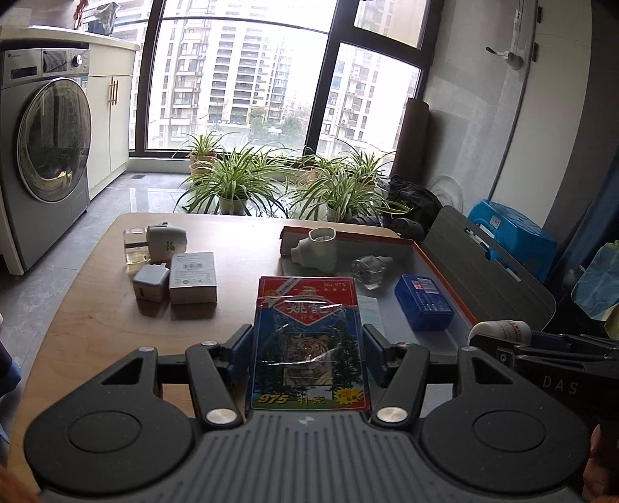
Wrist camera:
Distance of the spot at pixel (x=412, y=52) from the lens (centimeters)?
Its depth is about 153.1 cm.
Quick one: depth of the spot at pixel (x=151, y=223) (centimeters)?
I'd estimate 45.8 cm.
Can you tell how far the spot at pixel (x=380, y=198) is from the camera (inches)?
Around 54.4 in.
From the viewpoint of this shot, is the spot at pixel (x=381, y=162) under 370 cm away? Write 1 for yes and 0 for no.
1
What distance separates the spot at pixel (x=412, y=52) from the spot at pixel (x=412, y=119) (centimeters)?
roughly 58.7 cm
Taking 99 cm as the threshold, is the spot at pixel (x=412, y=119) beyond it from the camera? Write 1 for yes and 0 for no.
1
